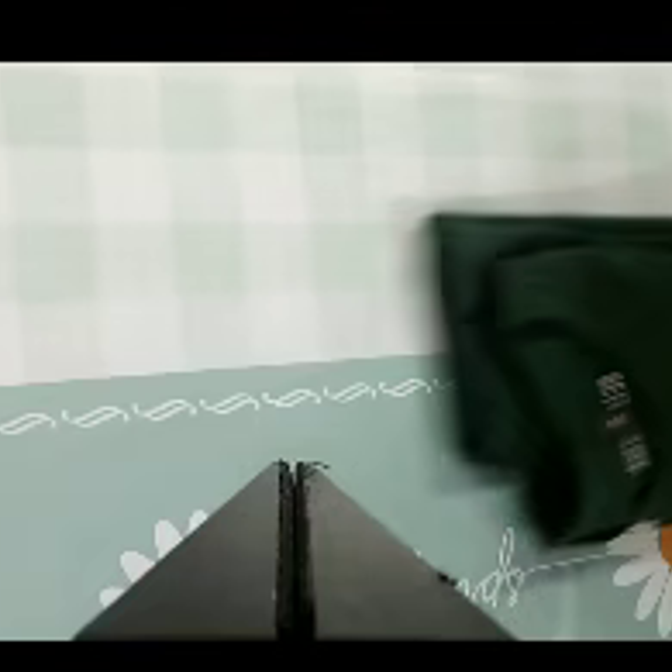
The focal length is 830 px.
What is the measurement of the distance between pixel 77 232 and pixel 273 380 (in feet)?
0.409

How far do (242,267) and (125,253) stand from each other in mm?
62

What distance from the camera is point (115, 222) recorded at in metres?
0.413

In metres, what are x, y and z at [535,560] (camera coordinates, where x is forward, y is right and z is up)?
(0.489, 0.118, -0.132)

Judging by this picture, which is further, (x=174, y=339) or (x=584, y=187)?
(x=584, y=187)

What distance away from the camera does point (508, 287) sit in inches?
17.96

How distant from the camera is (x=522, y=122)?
52.3 cm

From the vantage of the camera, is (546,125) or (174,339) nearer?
(174,339)

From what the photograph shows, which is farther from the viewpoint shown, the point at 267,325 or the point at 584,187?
the point at 584,187

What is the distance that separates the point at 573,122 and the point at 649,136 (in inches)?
2.45

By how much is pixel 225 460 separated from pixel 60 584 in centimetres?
9.9

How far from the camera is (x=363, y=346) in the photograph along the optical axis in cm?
46.1

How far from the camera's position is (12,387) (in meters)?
0.383

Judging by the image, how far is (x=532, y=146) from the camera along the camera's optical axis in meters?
0.524

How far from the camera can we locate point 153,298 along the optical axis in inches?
16.38

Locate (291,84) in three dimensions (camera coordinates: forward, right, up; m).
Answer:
(0.462, -0.025, 0.139)

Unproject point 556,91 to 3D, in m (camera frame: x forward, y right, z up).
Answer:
(0.537, 0.140, 0.155)

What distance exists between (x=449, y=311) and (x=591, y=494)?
0.128m

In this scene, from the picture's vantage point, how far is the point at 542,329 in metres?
0.452

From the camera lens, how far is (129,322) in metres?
0.410

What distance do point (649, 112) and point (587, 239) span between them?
0.443 feet
